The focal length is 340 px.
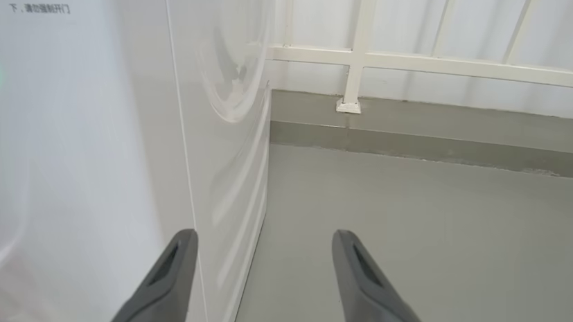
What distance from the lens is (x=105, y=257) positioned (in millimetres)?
215

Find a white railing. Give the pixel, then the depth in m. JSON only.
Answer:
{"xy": [434, 66], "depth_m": 0.922}

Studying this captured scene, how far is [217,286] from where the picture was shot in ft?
1.16

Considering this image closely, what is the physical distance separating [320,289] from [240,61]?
15.79 inches

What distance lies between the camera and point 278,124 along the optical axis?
90.8 cm

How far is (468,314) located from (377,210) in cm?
26.4

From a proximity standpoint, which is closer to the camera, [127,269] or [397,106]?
[127,269]

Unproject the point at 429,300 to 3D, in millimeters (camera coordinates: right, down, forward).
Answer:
(234, 231, 563)

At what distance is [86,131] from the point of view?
163 mm

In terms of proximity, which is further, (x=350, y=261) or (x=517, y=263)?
(x=517, y=263)

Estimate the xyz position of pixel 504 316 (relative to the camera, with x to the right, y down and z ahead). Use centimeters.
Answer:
(34.5, 24.7, 54.8)

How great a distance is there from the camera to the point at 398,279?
0.60 metres

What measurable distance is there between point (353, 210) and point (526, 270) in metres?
0.32

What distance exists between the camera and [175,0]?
185mm

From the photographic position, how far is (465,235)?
2.309ft

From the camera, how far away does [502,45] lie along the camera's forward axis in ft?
3.08

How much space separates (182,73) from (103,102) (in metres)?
0.06

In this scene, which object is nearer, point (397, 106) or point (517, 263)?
point (517, 263)
